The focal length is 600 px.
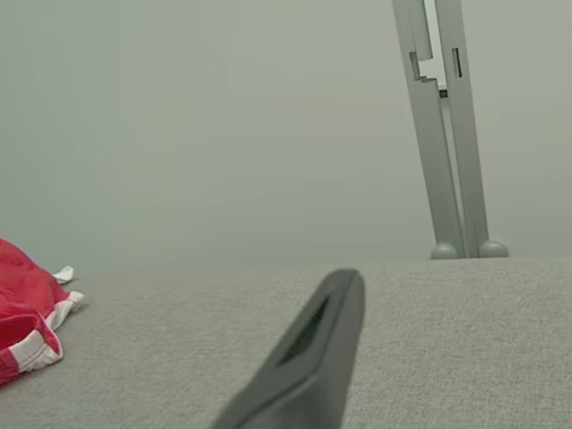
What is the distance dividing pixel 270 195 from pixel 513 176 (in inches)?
13.82

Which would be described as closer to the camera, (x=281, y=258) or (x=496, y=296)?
(x=496, y=296)

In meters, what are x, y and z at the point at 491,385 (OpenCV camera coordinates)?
(0.111, 0.095, 0.313)

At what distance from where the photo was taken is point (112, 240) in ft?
3.495

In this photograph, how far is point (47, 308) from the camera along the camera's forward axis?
21.46 inches

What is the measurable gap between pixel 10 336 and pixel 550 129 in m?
0.580

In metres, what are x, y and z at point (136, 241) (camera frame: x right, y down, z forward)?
(-0.225, 0.045, 1.046)

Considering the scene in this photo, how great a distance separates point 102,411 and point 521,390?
10.06 inches

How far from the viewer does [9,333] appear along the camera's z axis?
1.596 feet

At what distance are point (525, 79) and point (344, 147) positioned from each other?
0.848ft

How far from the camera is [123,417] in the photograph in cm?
39.3

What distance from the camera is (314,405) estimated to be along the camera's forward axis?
85 millimetres

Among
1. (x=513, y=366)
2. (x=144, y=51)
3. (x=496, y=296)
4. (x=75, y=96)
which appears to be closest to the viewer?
(x=513, y=366)

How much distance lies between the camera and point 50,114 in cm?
101.3

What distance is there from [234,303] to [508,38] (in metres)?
0.441

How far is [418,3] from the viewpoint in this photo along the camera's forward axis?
711 millimetres

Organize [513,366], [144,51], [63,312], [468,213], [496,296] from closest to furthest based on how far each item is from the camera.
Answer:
[513,366] → [496,296] → [63,312] → [468,213] → [144,51]

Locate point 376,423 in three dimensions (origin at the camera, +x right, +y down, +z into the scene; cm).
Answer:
(4.6, 11.1, 31.4)

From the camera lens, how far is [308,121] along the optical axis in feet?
2.736

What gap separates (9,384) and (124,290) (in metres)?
0.143

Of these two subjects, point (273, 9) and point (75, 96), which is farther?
point (75, 96)

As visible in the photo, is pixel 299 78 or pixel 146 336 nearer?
pixel 146 336

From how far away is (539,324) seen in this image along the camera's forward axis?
1.164 ft
